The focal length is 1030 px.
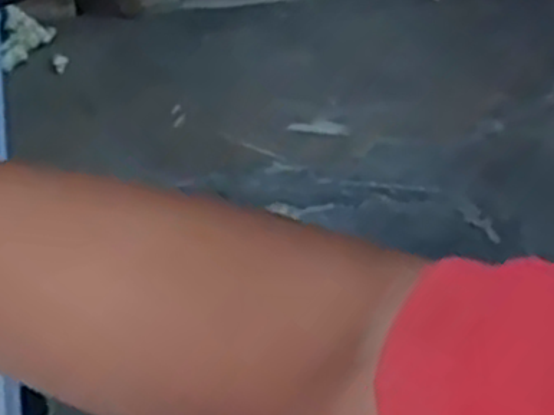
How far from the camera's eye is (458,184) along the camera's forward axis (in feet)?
4.942

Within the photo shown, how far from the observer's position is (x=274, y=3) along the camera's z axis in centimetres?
176.2

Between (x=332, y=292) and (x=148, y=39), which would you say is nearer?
(x=332, y=292)

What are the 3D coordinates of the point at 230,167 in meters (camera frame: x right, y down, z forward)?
(-0.069, -0.060, 1.546)

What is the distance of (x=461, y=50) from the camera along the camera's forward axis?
65.09 inches

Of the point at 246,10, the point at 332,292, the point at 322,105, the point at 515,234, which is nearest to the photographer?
the point at 332,292

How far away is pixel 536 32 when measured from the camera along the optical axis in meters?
1.667

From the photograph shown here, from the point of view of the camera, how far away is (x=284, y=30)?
1.704 meters

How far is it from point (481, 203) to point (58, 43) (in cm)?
73.7

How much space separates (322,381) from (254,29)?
4.510ft

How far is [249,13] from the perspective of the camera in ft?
5.759

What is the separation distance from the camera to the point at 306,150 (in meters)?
1.563

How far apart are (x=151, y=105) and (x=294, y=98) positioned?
22.2 centimetres

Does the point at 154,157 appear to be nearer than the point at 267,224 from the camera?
No

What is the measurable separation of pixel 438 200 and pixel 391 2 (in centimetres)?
41.9

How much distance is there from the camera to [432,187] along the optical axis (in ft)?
4.920

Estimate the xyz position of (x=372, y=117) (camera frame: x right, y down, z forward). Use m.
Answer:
(0.147, -0.140, 1.581)

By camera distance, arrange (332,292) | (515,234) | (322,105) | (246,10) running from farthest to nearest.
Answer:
1. (246,10)
2. (322,105)
3. (515,234)
4. (332,292)

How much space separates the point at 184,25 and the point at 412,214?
519mm

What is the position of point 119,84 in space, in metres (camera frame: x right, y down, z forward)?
(-0.233, -0.184, 1.562)

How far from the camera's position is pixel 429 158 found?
1.536 meters

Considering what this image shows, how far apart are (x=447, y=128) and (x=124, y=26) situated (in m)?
0.536

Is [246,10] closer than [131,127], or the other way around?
[131,127]
